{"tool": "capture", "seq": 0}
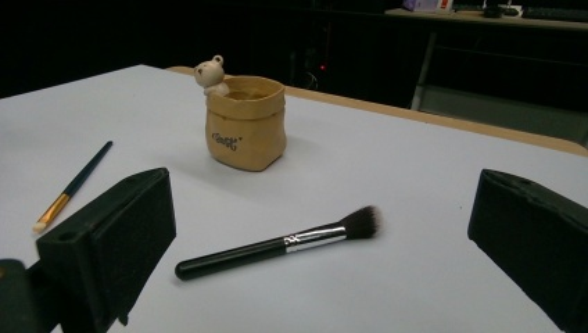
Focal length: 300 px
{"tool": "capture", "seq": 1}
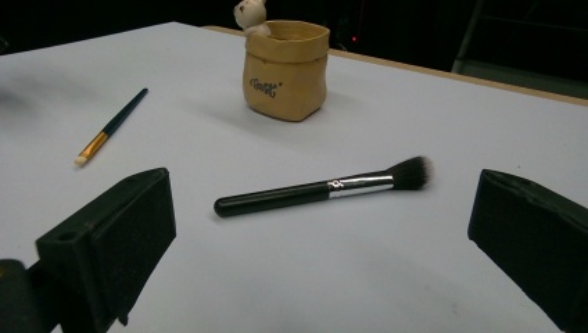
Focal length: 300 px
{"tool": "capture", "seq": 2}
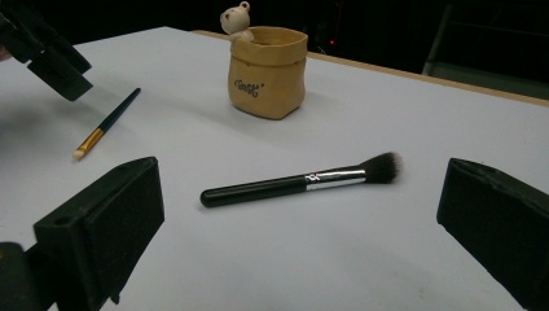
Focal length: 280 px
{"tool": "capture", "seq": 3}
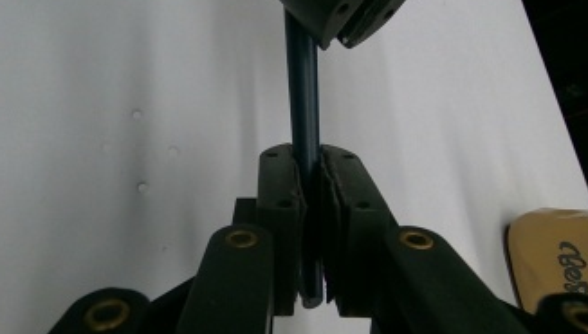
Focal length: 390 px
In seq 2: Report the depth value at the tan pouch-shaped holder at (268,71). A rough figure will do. 27 cm
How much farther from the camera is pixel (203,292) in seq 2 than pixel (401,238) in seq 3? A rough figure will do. 8 cm
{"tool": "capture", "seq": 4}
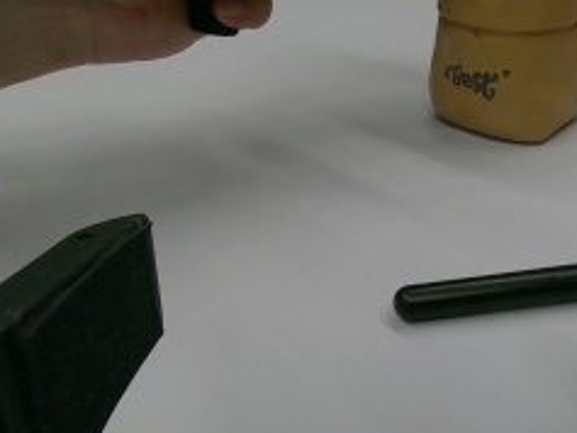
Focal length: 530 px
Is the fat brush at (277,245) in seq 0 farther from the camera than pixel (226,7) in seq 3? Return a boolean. true
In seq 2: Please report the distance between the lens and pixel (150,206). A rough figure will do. 8 cm
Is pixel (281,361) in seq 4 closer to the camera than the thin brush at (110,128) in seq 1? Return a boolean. true
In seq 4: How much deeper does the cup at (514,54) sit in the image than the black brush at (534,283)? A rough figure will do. 7 cm
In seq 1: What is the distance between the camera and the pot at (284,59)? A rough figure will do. 26 cm
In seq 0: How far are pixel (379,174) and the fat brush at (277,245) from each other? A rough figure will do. 14 cm
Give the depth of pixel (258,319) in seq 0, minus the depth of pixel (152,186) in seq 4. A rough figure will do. -12 cm
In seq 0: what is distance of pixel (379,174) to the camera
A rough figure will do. 30 cm
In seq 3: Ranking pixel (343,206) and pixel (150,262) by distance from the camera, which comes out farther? pixel (150,262)
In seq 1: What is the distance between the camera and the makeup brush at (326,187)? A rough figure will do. 20 cm
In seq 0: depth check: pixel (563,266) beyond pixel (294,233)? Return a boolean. false
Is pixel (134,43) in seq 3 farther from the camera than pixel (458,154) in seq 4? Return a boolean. false
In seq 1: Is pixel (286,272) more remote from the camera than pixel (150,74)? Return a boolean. false
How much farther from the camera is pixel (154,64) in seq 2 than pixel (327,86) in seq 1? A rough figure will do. 7 cm
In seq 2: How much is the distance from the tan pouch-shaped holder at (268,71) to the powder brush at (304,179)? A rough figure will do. 12 cm
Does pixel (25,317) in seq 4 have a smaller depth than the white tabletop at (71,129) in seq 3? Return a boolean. true
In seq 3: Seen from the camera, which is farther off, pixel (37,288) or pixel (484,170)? pixel (484,170)
